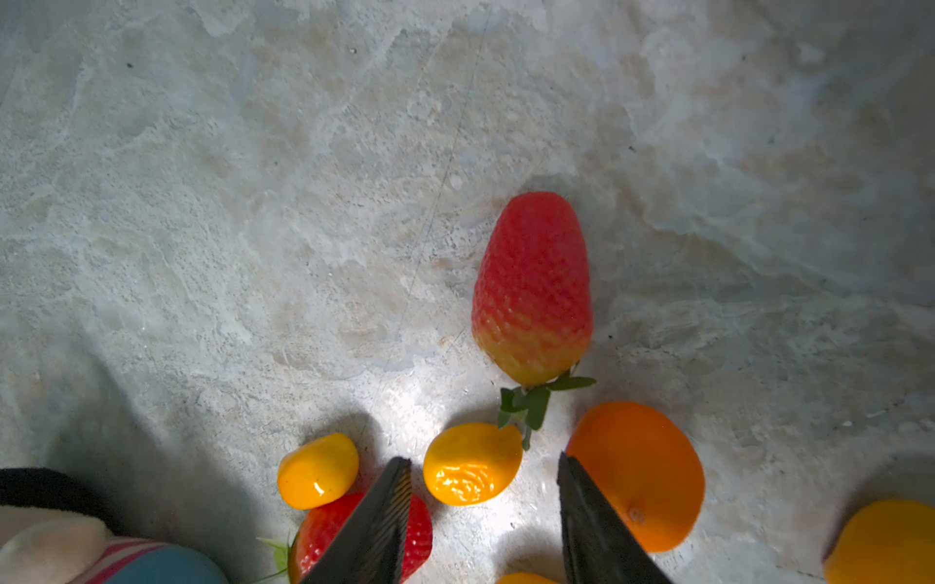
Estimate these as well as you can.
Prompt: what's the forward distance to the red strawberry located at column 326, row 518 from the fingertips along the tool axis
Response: 16 millimetres

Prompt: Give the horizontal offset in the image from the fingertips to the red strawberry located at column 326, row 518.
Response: 60 millimetres to the left

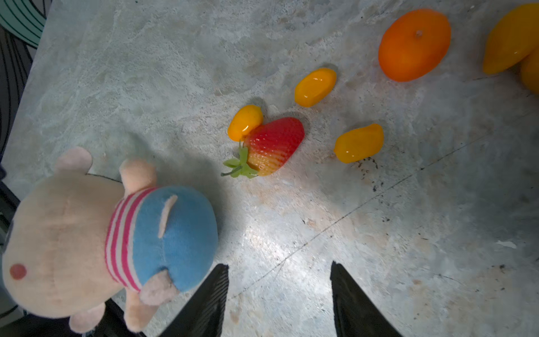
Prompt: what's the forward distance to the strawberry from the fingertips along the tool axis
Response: 85 millimetres

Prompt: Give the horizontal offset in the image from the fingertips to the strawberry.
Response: 3 millimetres to the left

